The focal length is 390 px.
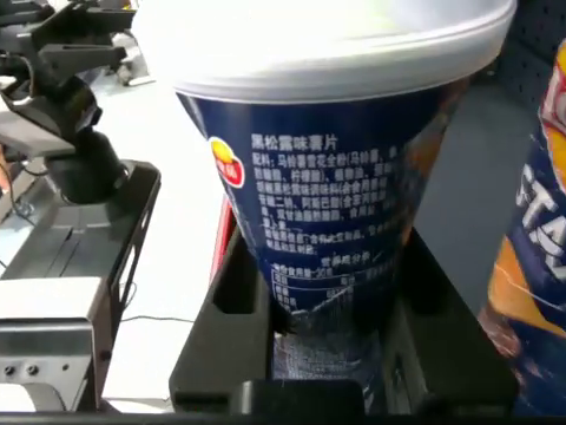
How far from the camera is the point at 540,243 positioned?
12.6 cm

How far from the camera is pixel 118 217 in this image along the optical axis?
50.0 cm

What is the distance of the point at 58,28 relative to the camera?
1.243 feet

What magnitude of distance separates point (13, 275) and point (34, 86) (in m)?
0.23

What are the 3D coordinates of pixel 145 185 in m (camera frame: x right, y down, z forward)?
(-0.192, -0.037, 0.540)

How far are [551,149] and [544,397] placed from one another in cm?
9.9

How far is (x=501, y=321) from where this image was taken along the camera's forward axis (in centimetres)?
15.8

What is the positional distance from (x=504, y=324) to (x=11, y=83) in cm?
48.3

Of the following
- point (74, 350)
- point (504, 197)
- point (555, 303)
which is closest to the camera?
point (555, 303)

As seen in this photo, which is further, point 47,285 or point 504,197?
point 47,285

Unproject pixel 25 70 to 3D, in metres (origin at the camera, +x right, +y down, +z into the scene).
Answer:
(-0.264, -0.146, 0.395)

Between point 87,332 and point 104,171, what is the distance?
0.671ft

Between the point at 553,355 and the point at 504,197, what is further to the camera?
the point at 504,197

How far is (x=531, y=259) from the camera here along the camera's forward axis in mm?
132

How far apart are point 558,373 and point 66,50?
427 millimetres

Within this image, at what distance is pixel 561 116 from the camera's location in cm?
10.3

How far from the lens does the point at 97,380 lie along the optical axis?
39.8 centimetres

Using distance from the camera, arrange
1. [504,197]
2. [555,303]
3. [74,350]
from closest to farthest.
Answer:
[555,303] → [504,197] → [74,350]

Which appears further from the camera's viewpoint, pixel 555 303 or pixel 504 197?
pixel 504 197

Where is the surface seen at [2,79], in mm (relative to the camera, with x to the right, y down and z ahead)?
(-295, -140, 405)

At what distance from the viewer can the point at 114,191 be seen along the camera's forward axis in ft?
1.70

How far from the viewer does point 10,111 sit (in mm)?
409

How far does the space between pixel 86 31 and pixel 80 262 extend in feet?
0.85
